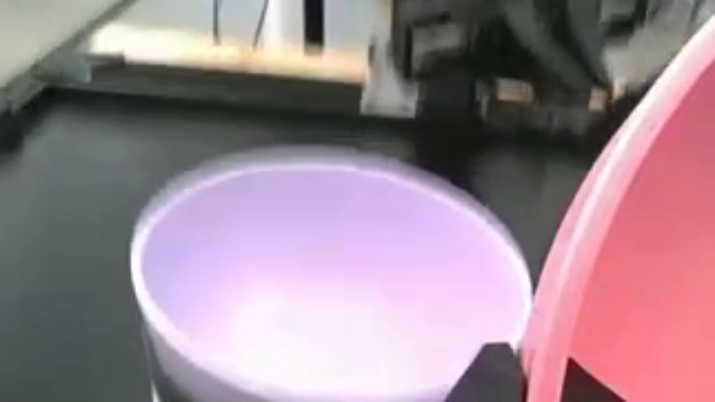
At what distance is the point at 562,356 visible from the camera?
8.3cm

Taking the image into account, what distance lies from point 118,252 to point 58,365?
10.6 cm

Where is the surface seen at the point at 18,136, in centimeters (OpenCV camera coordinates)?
(-27.3, -5.1, 63.4)

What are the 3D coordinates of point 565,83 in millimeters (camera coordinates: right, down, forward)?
(129, -73, 440)

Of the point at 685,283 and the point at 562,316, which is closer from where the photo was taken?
the point at 562,316

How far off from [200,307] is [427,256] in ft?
0.320

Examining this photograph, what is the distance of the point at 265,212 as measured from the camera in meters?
0.324

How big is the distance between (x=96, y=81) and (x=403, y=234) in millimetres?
470

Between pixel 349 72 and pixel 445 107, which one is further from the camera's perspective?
pixel 349 72

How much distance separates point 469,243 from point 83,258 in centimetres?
29.2

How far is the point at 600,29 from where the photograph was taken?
1.604ft

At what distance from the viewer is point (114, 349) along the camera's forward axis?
1.383 ft

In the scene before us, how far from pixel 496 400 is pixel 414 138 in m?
0.583

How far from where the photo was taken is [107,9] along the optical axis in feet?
11.668

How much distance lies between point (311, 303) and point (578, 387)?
24.2 cm

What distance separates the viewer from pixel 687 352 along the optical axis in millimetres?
117

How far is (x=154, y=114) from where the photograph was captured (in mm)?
676

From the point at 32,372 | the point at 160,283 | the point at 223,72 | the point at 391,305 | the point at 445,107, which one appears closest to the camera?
the point at 160,283

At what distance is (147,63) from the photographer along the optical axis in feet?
2.451

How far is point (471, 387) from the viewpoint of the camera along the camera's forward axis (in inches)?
3.38

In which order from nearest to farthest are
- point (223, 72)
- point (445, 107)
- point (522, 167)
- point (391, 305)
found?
point (391, 305) → point (522, 167) → point (445, 107) → point (223, 72)

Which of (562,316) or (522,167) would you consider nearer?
(562,316)

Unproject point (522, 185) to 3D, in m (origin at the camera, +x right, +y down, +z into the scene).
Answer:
(0.138, -0.013, 0.590)
